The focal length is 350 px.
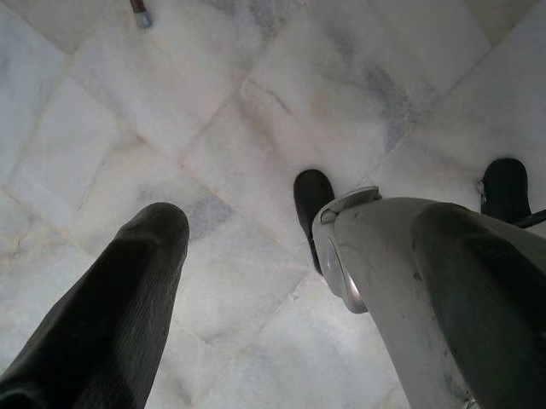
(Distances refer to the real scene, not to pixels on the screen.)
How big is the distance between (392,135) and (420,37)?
16.4 cm

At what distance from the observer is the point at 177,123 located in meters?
0.60

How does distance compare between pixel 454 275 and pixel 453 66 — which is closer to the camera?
pixel 454 275

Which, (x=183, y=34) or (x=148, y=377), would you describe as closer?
(x=148, y=377)

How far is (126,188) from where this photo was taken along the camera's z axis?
2.035ft

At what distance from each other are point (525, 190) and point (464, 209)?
58.9 centimetres

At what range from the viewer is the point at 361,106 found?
0.58m

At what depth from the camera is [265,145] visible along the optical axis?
0.60 m

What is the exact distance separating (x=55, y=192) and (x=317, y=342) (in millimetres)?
548

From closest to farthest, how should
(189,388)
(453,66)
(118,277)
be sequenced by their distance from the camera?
(118,277) → (453,66) → (189,388)

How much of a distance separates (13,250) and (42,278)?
7.5 centimetres

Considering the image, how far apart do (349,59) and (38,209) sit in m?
0.61

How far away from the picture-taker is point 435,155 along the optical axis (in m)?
0.58

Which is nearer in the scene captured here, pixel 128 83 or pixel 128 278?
pixel 128 278

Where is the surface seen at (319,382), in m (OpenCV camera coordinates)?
(0.080, 0.326, 0.637)

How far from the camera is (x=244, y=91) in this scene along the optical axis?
0.59m

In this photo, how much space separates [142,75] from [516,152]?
0.64m

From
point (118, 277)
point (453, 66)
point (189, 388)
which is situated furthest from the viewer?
point (189, 388)

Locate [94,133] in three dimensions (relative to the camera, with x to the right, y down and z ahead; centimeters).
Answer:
(-32.1, -12.7, 61.2)

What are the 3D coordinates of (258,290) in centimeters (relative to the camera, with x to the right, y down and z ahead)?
(-3.2, 15.5, 62.6)

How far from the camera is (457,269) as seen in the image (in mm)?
76

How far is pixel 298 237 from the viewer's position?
2.002 feet

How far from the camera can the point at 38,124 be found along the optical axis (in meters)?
0.62
